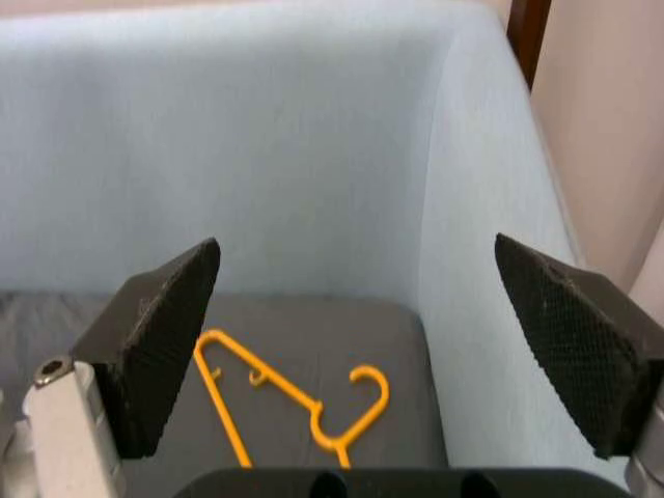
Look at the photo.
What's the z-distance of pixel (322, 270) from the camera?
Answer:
Approximately 634 millimetres.
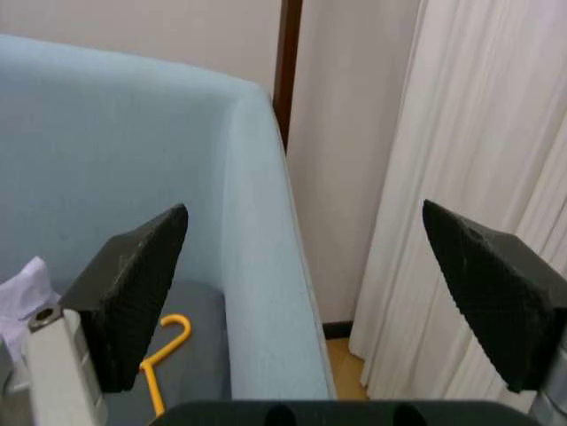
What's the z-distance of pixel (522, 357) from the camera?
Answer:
Approximately 77 millimetres.
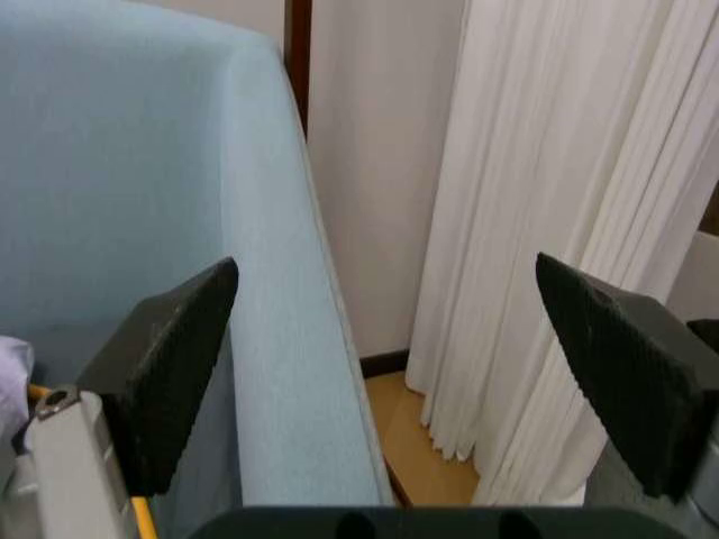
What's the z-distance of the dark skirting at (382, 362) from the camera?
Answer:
Approximately 1121 millimetres.
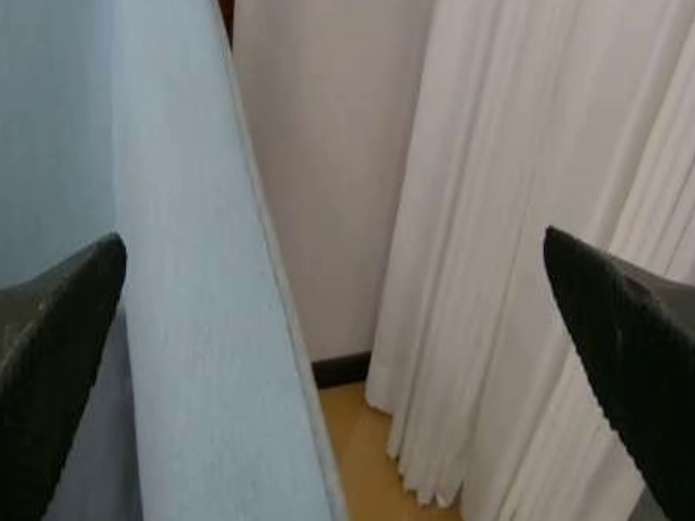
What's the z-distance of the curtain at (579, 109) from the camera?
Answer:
Approximately 683 millimetres.
